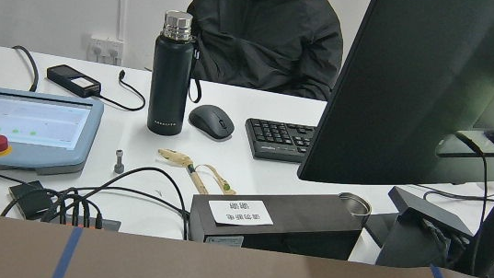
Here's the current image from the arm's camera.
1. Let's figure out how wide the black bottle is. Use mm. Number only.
66
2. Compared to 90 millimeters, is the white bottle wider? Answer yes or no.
Not visible
